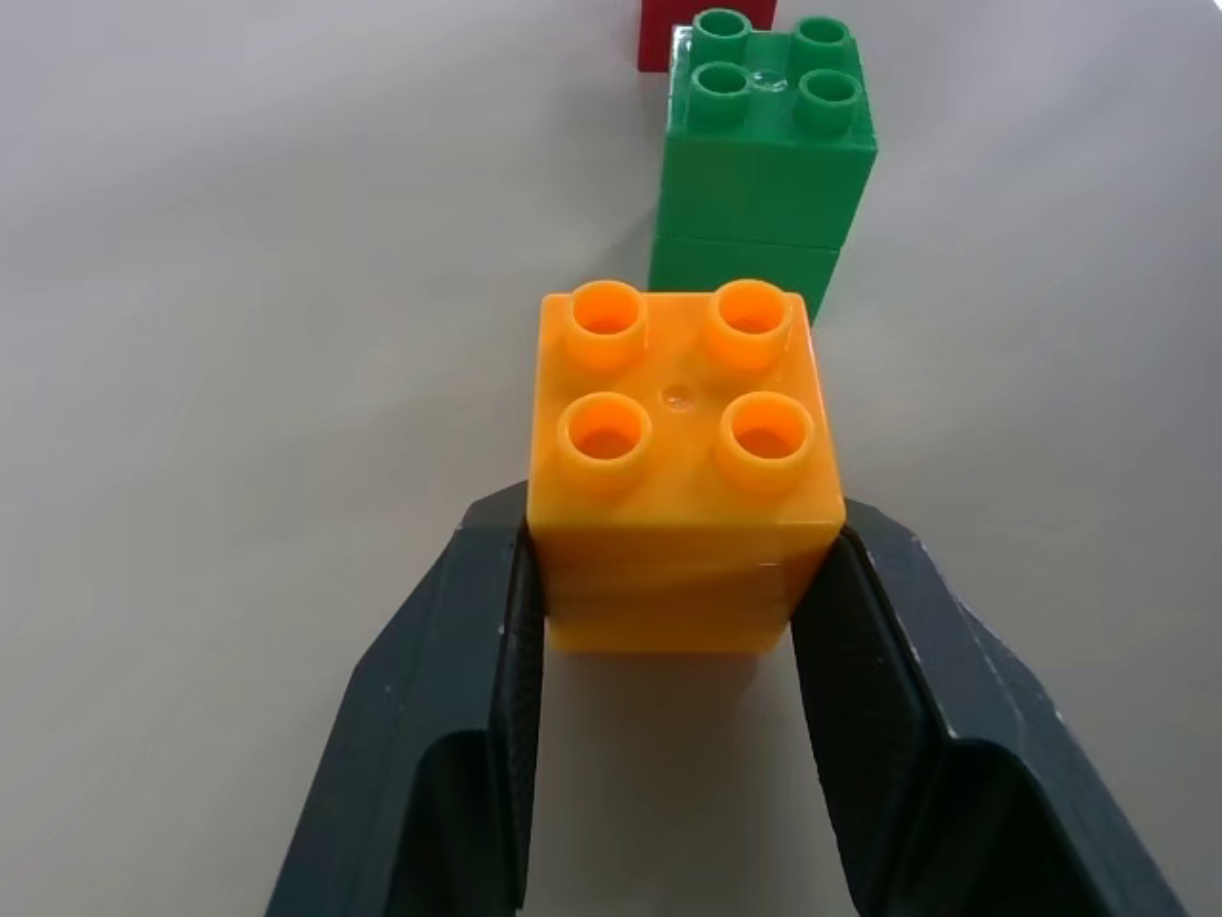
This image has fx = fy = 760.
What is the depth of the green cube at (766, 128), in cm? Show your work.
Real span ≈ 3.1 cm
Edge pixels: (668, 121), (876, 137)
Span in the image = √((876 - 668)² + (137 - 121)²) = 209 px
Depth = focal length · real span / span in the image = 760 · 3.1 / 209 = 11.3 cm
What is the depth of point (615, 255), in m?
0.148
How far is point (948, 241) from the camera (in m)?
0.146
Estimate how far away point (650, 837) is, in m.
0.082
